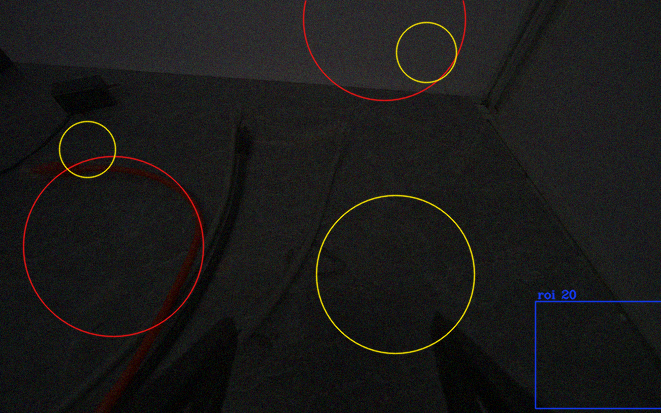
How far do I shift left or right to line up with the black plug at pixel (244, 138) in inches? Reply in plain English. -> 4.0 inches left, roughly.
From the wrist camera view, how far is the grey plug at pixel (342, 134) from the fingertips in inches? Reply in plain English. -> approx 9.2 inches
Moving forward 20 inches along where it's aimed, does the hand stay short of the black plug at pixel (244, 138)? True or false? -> false
